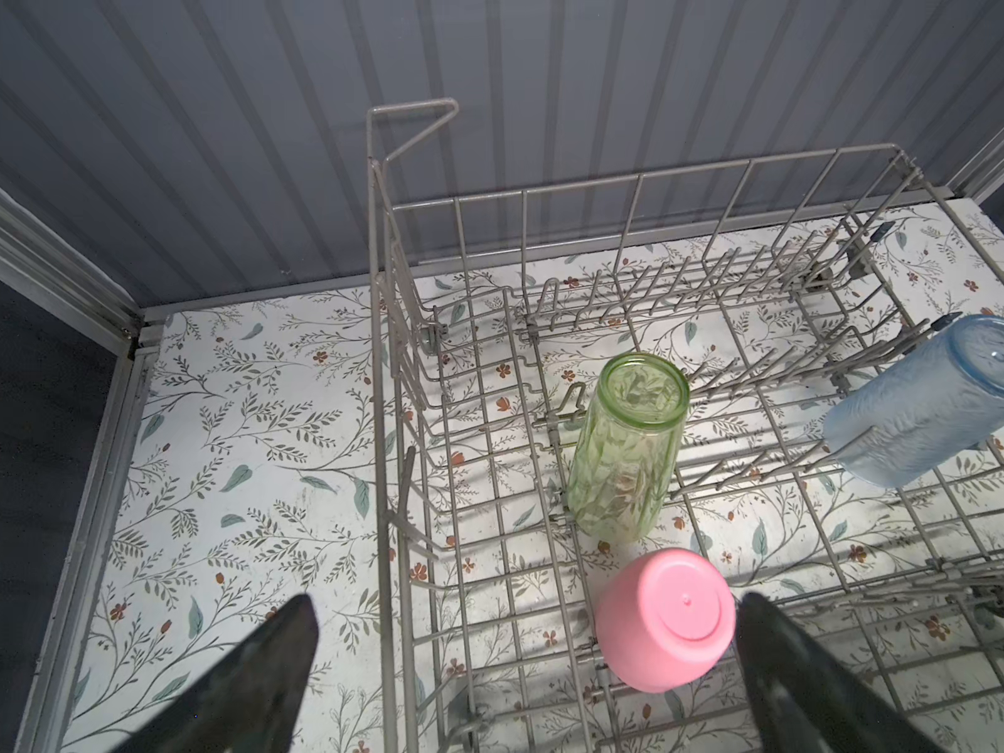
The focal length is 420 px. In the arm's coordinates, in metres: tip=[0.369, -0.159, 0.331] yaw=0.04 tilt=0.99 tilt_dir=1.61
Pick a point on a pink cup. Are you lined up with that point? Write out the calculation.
Pink cup: pixel (664, 610)
Going straight down, the gripper lands at: (523, 635)
Offset right in the picture ≈ 0.083 m
Offset up in the picture ≈ 0.011 m
Picture right, in the arm's axes = (cos(yaw), sin(yaw)) = (cos(0.04), sin(0.04)) = (0.999, 0.040)
Picture up, in the arm's axes = (-sin(yaw), cos(yaw)) = (-0.040, 0.999)
Move = offset right × picture right + offset up × picture up = 0.083 × (0.999, 0.040) + 0.011 × (-0.040, 0.999) = (0.082, 0.014) m
New position = tip + move = (0.369, -0.159) + (0.082, 0.014) = (0.451, -0.145) m
Distance to move = √(0.082² + 0.014²) = 0.083 m
Lined up (within 0.02 m)? 0.083 ≥ 0.02, so no
